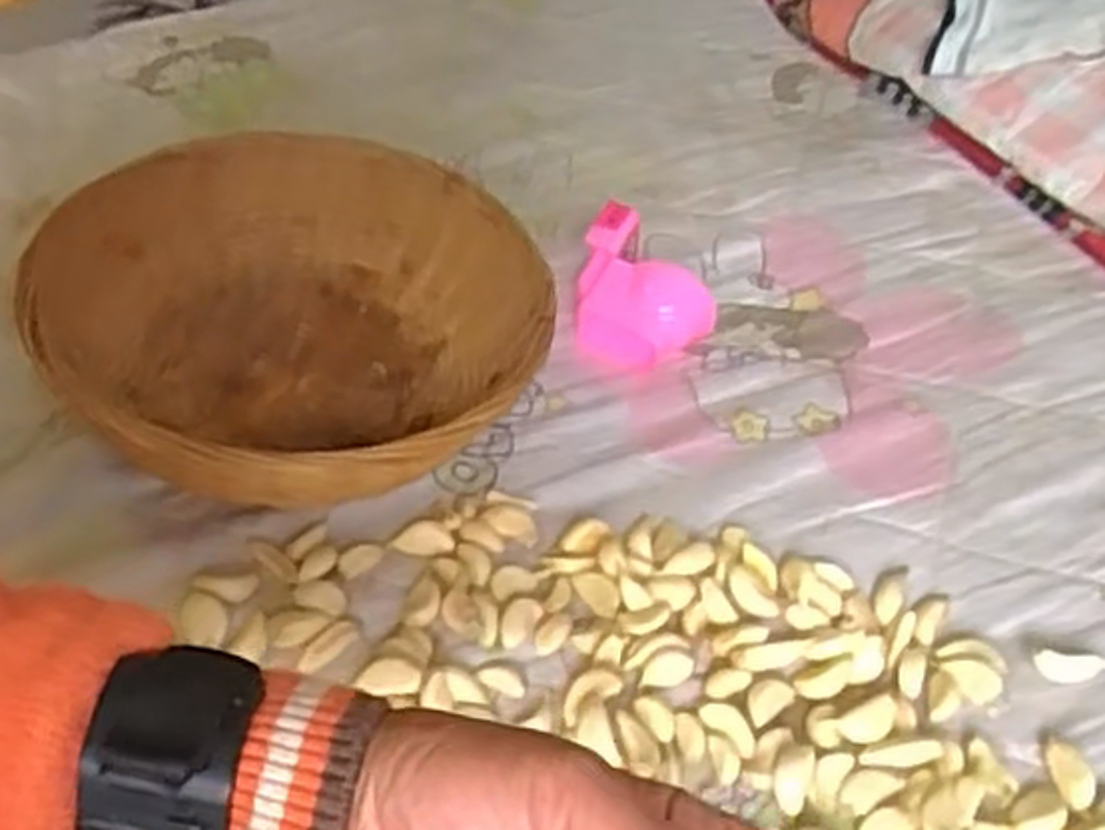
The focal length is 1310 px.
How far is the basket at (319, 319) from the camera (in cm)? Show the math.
Edge pixels: (15, 319), (557, 319)
Actual span ≈ 26.9 cm
Span in pixels = 557 - 15 = 542 px
Distance from the camera = focal length · actual span / span in pixels = 1310 · 26.9 / 542 = 65.0 cm
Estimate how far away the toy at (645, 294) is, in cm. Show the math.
Edge pixels: (623, 203), (623, 369)
Actual span ≈ 8.7 cm
Span in pixels = 369 - 203 = 166 px
Distance from the camera = focal length · actual span / span in pixels = 1310 · 8.7 / 166 = 68.7 cm
